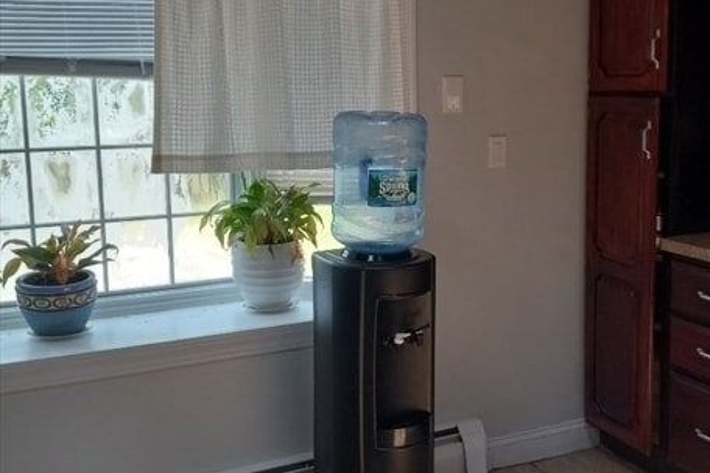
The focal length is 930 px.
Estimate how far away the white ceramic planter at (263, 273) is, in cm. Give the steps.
Edge pixels: (232, 274), (304, 274)
Physical size ≈ 22.7 cm
Size in the image = 304 - 232 = 72 px
Depth = focal length × physical size / size in the image = 930 × 22.7 / 72 = 293.2 cm
